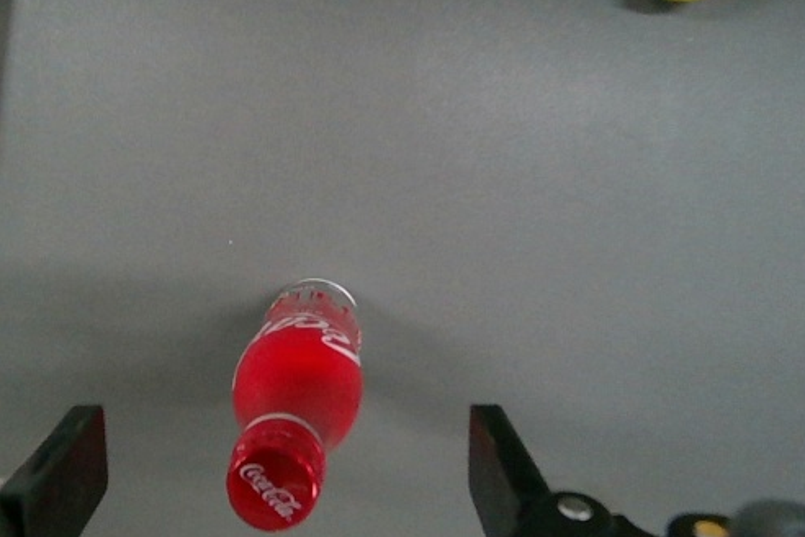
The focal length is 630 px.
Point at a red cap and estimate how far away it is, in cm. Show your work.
Location: (277, 465)
Edge pixels: (257, 527), (293, 420)
Apparent size = sqrt((293 - 257)**2 + (527 - 420)**2) = 113 px
True size ~ 3.2 cm
Distance from the camera = focal length * true size / apparent size = 630 * 3.2 / 113 = 17.8 cm
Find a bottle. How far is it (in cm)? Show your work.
Location: (300, 379)
Edge pixels: (233, 400), (357, 408)
Apparent size = sqrt((357 - 233)**2 + (408 - 400)**2) = 124 px
True size ~ 4.8 cm
Distance from the camera = focal length * true size / apparent size = 630 * 4.8 / 124 = 24.4 cm
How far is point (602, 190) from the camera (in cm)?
35.4
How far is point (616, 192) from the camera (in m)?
0.35
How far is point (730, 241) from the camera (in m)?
0.35
